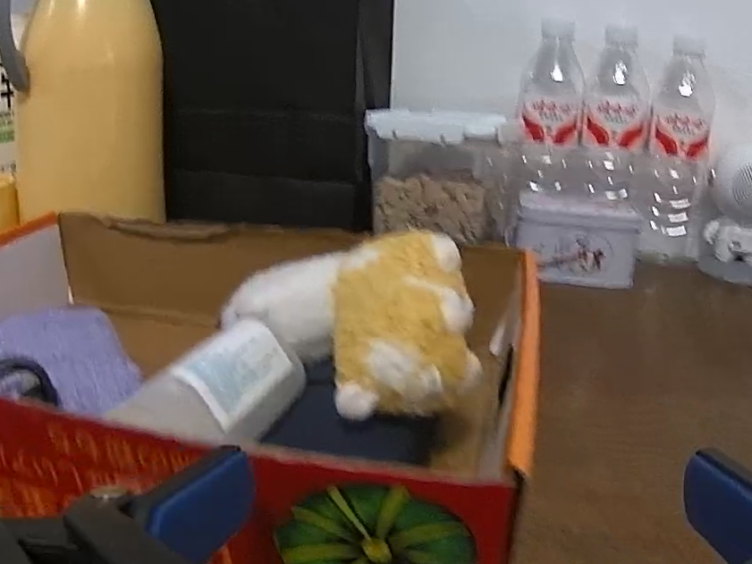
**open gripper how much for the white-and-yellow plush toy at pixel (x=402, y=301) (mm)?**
56 millimetres.

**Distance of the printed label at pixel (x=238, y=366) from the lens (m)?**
0.235 metres.

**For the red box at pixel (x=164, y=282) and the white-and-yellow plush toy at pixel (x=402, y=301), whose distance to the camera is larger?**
The red box.

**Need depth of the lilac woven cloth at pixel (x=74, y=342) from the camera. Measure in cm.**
28.4 centimetres.

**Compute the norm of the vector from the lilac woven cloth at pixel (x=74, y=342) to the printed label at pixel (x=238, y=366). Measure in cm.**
11.9 centimetres.

